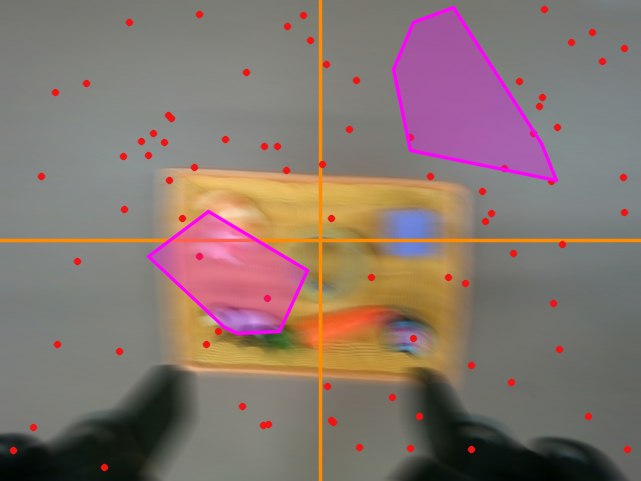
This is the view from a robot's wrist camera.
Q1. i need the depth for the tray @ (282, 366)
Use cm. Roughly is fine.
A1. roughly 55 cm

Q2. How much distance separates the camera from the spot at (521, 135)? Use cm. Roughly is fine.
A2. roughly 57 cm

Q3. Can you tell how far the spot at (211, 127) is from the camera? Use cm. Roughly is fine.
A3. roughly 57 cm

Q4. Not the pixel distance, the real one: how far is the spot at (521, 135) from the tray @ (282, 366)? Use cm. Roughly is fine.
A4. roughly 48 cm

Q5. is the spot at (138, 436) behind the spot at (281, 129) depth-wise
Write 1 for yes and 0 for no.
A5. 0

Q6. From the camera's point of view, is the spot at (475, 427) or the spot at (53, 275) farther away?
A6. the spot at (53, 275)

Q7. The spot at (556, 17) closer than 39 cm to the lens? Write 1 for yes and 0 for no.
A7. 0

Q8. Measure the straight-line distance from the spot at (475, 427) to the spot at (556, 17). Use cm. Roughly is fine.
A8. roughly 65 cm

